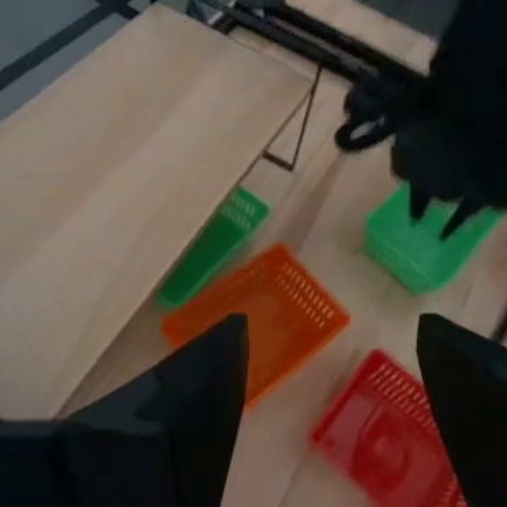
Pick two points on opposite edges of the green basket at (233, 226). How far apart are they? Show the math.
True size ~ 14.9 cm
Edges: (170, 306), (255, 197)
Apparent size = sqrt((255 - 170)**2 + (306 - 197)**2) = 138 px
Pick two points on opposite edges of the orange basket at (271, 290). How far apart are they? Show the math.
True size ~ 12.3 cm
Edges: (217, 280), (295, 370)
Apparent size = sqrt((295 - 217)**2 + (370 - 280)**2) = 119 px
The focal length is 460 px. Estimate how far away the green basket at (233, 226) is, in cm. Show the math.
Distance = focal length * true size / apparent size = 460 * 14.9 / 138 = 49.7 cm
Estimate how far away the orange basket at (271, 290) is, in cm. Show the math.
Distance = focal length * true size / apparent size = 460 * 12.3 / 119 = 47.5 cm
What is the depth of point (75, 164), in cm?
37.0
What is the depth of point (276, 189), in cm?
57.9
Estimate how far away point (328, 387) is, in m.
0.48
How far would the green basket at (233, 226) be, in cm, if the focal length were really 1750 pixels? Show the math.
Distance = focal length * true size / apparent size = 1750 * 14.9 / 138 = 188.9 cm
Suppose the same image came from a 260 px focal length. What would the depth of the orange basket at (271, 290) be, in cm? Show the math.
Distance = focal length * true size / apparent size = 260 * 12.3 / 119 = 26.9 cm
